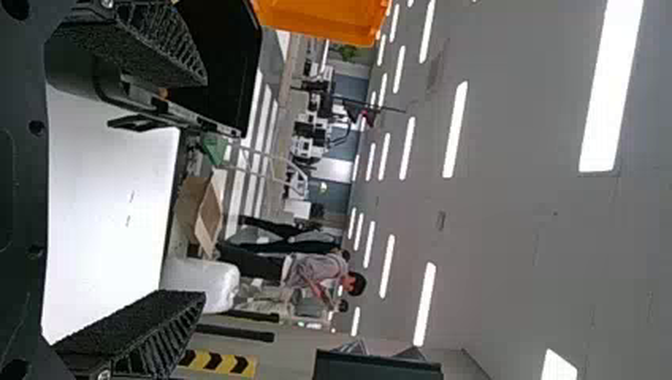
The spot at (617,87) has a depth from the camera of 2.0 m.
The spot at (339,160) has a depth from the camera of 10.5 m.
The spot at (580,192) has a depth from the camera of 2.2 m.
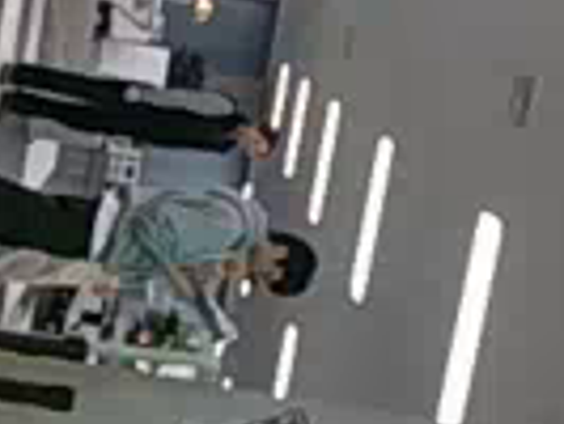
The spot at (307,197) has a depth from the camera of 9.6 m.
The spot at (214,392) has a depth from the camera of 3.2 m.
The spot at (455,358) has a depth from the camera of 4.8 m.
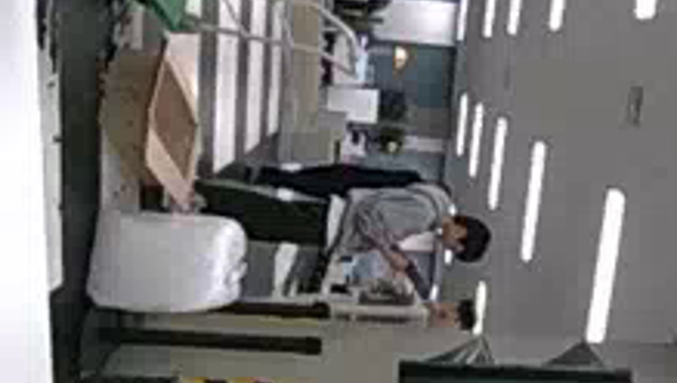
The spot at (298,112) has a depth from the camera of 7.4 m.
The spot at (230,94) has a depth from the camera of 4.8 m.
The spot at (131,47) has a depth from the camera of 2.9 m.
